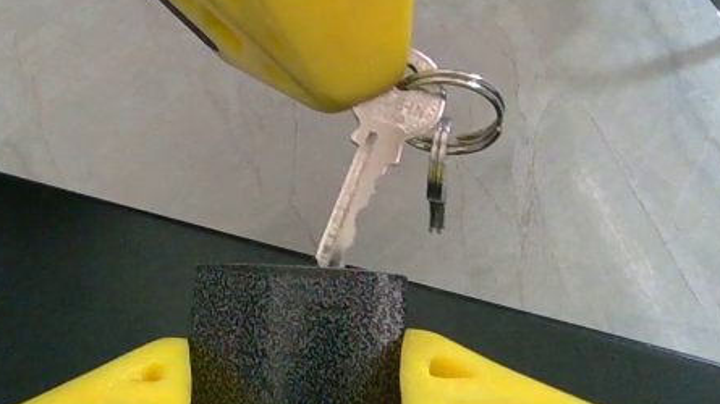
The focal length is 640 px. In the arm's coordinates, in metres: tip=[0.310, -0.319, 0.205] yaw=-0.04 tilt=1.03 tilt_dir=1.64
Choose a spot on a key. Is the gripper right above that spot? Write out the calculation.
Key: at (353, 193)
Where the gripper would land: (297, 377)
Error right in the image ≈ 0.010 m
Error up in the image ≈ 0.026 m
Image right, in the arm's axes = (cos(yaw), sin(yaw)) = (cos(-0.04), sin(-0.04)) = (0.999, -0.040)
Image up, in the arm's axes = (-sin(yaw), cos(yaw)) = (0.040, 0.999)
Move = error right × image right + error up × image up = 0.010 × (0.999, -0.040) + 0.026 × (0.040, 0.999) = (0.011, 0.026) m
New position = tip + move = (0.310, -0.319) + (0.011, 0.026) = (0.321, -0.293) m
Distance to move = √(0.011² + 0.026²) = 0.028 m
Lined up (within 0.02 m)? 0.028 ≥ 0.02, so no
